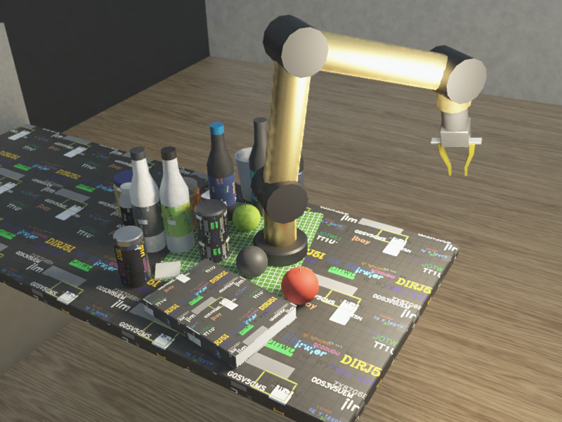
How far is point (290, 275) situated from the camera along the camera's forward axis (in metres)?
1.140

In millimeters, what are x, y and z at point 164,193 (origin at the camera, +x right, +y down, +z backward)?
(-239, -37, -1252)

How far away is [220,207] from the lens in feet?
4.074

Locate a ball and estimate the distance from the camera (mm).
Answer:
(251,261), 1199 mm

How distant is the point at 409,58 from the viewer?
1.130 meters

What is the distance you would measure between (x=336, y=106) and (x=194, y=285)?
10.311ft

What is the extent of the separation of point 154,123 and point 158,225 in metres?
2.807

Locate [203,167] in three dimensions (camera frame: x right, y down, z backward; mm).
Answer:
(-436, -247, -3438)

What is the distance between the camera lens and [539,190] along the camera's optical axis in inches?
122.77

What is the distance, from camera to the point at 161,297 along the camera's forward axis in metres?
1.146

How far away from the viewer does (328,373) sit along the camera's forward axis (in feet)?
3.324

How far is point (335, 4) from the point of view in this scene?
4.459 metres

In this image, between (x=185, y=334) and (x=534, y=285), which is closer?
(x=185, y=334)

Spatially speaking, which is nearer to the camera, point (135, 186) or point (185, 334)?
point (185, 334)

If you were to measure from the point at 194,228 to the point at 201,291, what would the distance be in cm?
25.9

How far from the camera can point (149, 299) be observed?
114.1cm

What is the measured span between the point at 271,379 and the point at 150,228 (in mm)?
456
